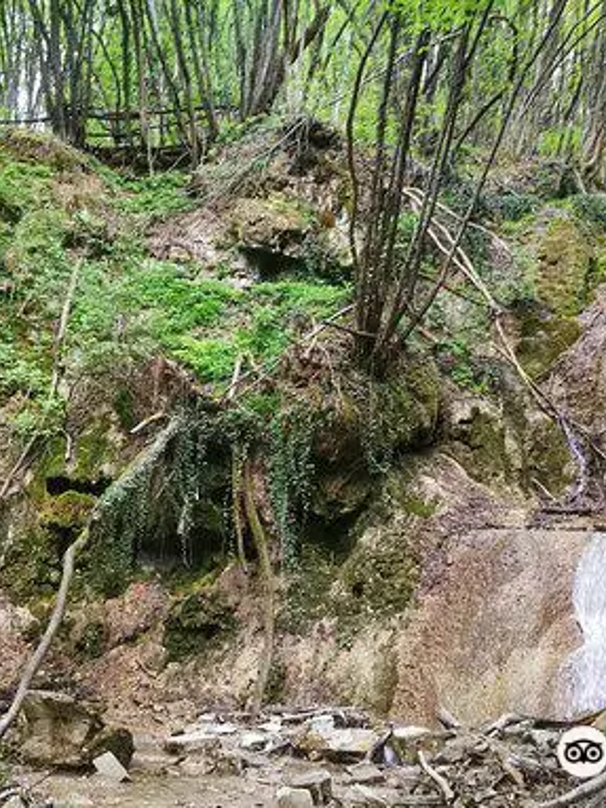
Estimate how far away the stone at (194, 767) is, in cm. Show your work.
Edge pixels: (178, 765), (215, 765)
Actual size ≈ 24.9 cm
Apparent size = 215 - 178 = 37 px
Focal length ≈ 830 px
Depth = focal length · actual size / apparent size = 830 · 24.9 / 37 = 558.6 cm
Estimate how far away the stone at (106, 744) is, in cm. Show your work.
Edge pixels: (87, 748), (135, 748)
Actual size ≈ 31.5 cm
Apparent size = 135 - 87 = 48 px
Depth = focal length · actual size / apparent size = 830 · 31.5 / 48 = 544.7 cm
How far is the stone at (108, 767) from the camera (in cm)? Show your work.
Edge pixels: (94, 773), (129, 774)
Actual size ≈ 21.9 cm
Apparent size = √((129 - 94)² + (774 - 773)²) = 35 px
Depth = focal length · actual size / apparent size = 830 · 21.9 / 35 = 519.3 cm
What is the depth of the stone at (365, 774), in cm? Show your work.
Edge pixels: (347, 774), (382, 772)
Actual size ≈ 22.9 cm
Apparent size = √((382 - 347)² + (774 - 772)²) = 35 px
Depth = focal length · actual size / apparent size = 830 · 22.9 / 35 = 543.1 cm
